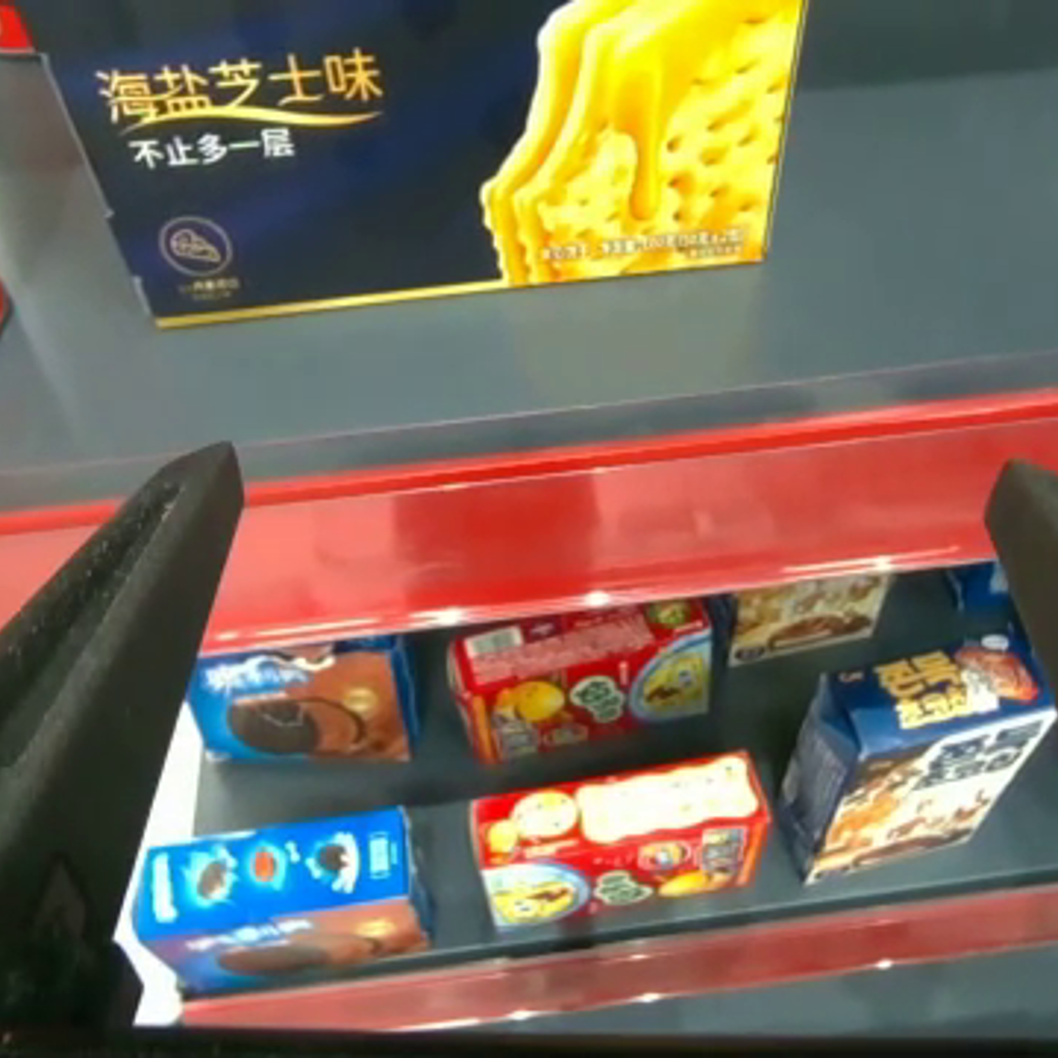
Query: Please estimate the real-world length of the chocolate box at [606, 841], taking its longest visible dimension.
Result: 14 cm
